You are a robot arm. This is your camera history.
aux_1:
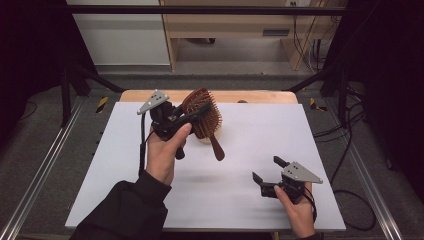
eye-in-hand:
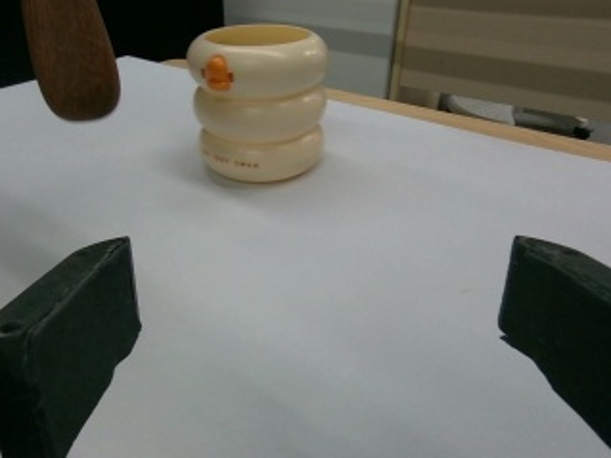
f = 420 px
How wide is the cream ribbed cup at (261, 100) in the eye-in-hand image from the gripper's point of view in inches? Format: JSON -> {"value_in": 3.9}
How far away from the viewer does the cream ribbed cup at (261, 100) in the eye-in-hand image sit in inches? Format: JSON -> {"value_in": 11.3}
